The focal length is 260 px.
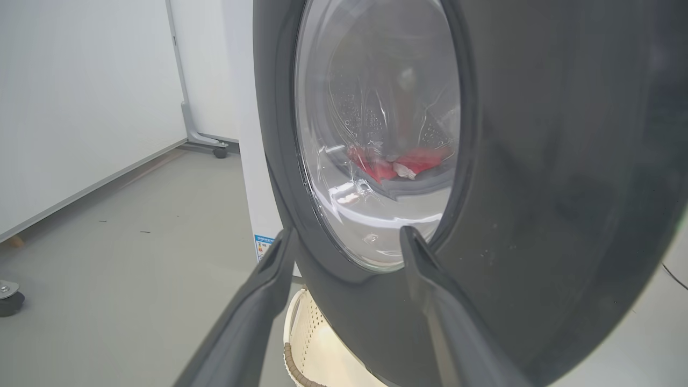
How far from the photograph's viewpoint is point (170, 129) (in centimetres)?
99.3

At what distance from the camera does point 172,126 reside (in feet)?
3.295

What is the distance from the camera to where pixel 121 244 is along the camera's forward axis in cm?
58.6

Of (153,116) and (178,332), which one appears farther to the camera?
(153,116)

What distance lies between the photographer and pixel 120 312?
47.3 centimetres

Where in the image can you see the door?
(537,187)

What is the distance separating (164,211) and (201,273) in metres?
0.244

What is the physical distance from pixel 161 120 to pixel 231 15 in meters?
0.838

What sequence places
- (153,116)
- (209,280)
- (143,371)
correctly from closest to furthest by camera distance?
(143,371), (209,280), (153,116)

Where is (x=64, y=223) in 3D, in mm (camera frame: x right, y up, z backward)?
(-679, -47, -597)

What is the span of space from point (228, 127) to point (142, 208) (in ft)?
1.634

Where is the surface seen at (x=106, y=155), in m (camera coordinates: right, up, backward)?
(-0.748, 0.154, -0.787)

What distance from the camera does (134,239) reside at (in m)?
0.605

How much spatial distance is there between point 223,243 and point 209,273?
0.313ft

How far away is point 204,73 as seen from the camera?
952 mm

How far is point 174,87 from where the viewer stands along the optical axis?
3.175 ft

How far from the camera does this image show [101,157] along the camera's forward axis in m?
0.777

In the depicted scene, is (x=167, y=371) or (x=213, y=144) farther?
(x=213, y=144)
